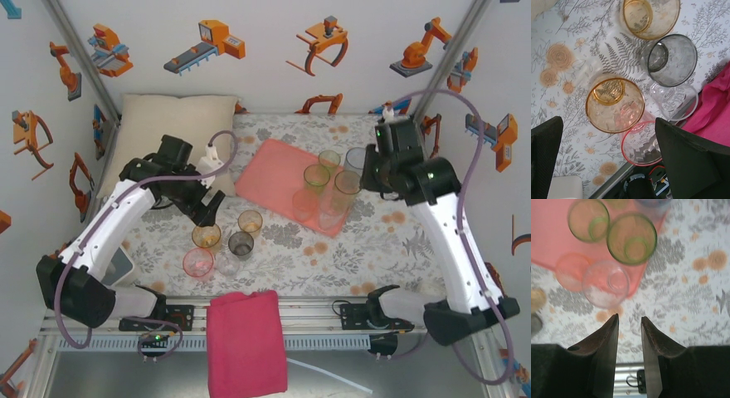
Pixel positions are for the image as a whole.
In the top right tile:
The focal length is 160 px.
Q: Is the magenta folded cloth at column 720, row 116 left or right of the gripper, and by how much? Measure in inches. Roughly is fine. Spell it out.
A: right by eight inches
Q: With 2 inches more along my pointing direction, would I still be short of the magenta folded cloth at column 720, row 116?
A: yes
